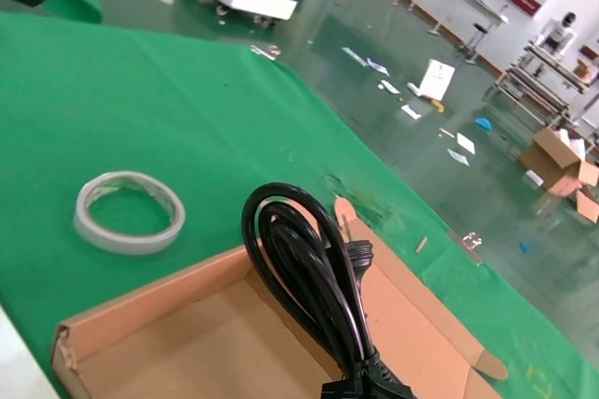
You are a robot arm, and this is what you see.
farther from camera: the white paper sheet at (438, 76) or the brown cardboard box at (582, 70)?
brown cardboard box

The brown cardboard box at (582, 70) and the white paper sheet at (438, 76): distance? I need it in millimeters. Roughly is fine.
2960

